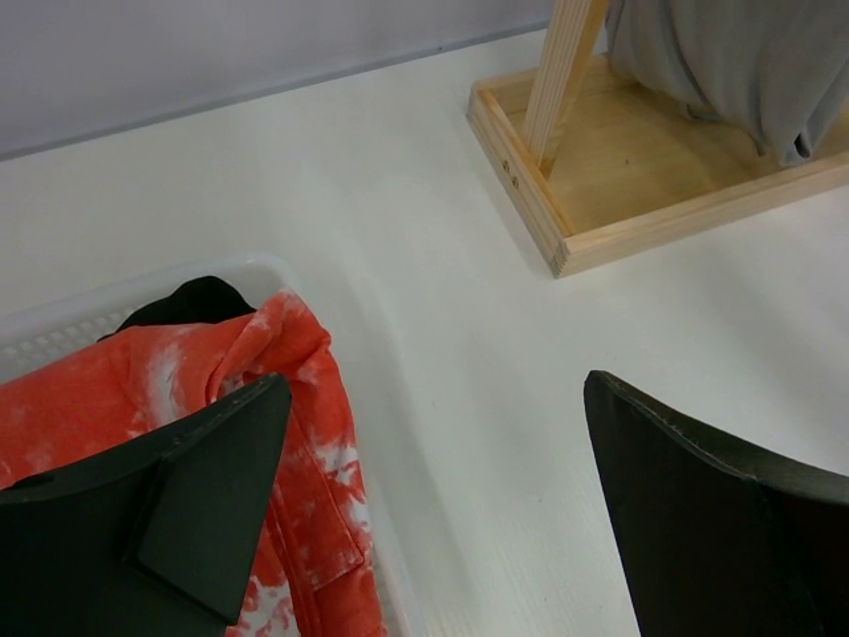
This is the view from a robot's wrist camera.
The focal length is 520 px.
Measured only along the gripper's pointing direction, how far away from the fingertips is the red cloth near (142, 378)?
[A] 11 inches
[B] 3 inches
[C] 23 inches
[D] 6 inches
B
In the left-right direction, how far is the red cloth near (142, 378) from the fingers?
[A] 6 inches left
[B] 6 inches right
A
The black garment near (207, 299) sideways from the fingers: how far?
[A] 6 inches left
[B] 6 inches right
A
what's the forward distance to the black garment near (207, 299) from the fingertips along the gripper's pointing direction
[A] 9 inches
[B] 6 inches
[C] 14 inches
[D] 22 inches
B
